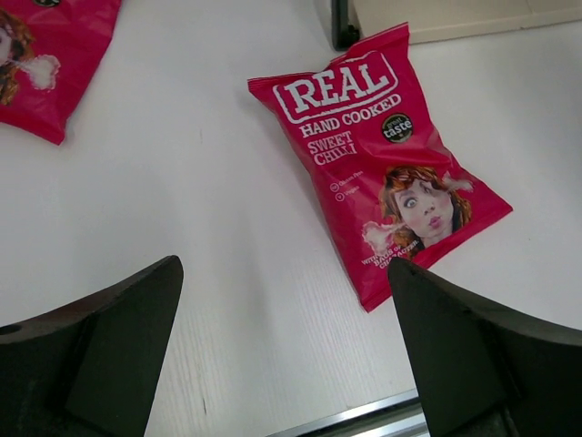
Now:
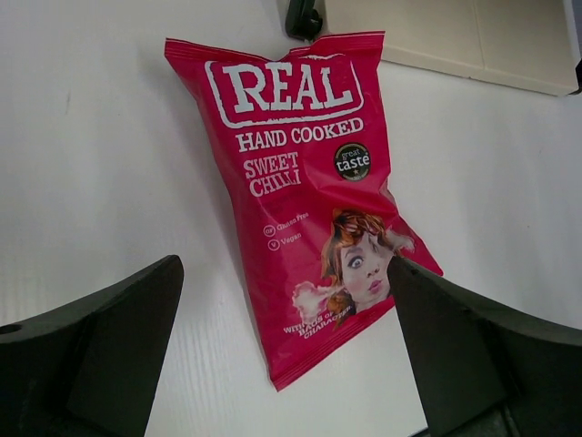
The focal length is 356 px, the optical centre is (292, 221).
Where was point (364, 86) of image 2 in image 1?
[396, 69]
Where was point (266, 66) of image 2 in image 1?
[313, 77]
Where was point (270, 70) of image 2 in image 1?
[316, 79]
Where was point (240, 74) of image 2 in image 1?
[296, 87]
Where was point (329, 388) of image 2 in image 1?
hidden
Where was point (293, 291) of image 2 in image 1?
[361, 230]
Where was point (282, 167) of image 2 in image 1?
[339, 143]
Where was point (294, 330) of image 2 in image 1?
[370, 262]
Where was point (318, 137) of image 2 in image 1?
[366, 117]
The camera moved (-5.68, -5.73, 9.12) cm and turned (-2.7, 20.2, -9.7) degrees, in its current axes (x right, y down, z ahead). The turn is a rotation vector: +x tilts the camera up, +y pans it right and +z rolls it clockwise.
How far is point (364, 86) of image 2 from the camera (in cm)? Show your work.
In image 1: (396, 69)
Lens distortion: small
With the camera's turn undone = (396, 69) rotated by (2.7, -20.2, 9.7) degrees = (294, 66)
Shift in x = 294 - 364 = -70 px
Pixels from centre = 294 - 292 = 2 px
Depth = (focal length × move right - pixels from centre × move ahead) / shift = (356 × (-5.68) - 2 × 9.12) / (-70) = (-2022.08 - 18.24) / (-70) = -2040.32 / (-70) = 29.1 cm
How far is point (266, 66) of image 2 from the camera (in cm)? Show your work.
In image 1: (313, 77)
Lens distortion: small
With the camera's turn undone = (313, 77) rotated by (2.7, -20.2, 9.7) degrees = (212, 47)
Shift in x = 212 - 266 = -54 px
Pixels from centre = 212 - 292 = -80 px
Depth = (focal length × move right - pixels from centre × move ahead) / shift = (356 × (-5.68) - (-80) × 9.12) / (-54) = (-2022.08 - (-729.6)) / (-54) = -1292.48 / (-54) = 23.9 cm
